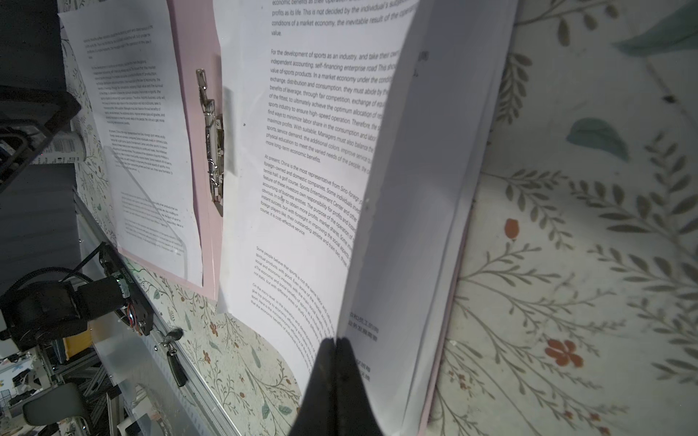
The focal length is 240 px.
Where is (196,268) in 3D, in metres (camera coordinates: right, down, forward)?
(-0.174, 0.065, 0.304)

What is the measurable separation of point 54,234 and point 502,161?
0.938 m

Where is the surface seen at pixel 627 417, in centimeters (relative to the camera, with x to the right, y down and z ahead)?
(13.6, 9.0, 11.5)

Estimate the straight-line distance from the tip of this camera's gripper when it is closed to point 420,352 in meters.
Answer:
0.094

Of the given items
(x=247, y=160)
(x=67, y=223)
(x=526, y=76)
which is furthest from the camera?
(x=67, y=223)

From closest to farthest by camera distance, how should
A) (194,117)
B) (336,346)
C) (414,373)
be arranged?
(336,346) → (414,373) → (194,117)

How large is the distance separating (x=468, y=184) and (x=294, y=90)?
0.407 ft

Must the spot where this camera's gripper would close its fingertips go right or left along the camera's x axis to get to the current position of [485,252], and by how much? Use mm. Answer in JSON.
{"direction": "right", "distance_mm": 82}

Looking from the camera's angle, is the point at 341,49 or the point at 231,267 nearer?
the point at 341,49

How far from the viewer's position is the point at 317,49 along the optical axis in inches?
5.98

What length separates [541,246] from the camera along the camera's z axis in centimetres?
12.0

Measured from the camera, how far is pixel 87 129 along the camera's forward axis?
45.0cm

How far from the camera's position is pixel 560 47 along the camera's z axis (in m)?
0.104

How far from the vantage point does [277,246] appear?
20.7cm

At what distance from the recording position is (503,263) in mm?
130

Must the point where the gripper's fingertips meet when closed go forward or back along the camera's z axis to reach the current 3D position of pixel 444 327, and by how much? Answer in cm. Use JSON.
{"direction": "forward", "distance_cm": 5.8}

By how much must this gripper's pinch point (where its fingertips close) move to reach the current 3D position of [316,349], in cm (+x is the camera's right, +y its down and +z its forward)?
(-1.6, 5.6, 10.9)

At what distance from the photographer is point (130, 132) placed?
0.312 m

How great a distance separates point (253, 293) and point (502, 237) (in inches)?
8.29

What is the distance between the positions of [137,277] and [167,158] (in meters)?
0.301

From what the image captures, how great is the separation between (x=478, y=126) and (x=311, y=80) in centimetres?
10.3

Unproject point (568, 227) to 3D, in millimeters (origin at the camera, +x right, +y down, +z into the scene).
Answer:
(108, 6, 113)

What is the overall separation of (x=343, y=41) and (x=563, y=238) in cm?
15.0

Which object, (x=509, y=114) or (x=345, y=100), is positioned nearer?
(x=509, y=114)

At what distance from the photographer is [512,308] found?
0.132m

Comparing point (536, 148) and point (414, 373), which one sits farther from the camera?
point (414, 373)

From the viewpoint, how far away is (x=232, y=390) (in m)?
0.331
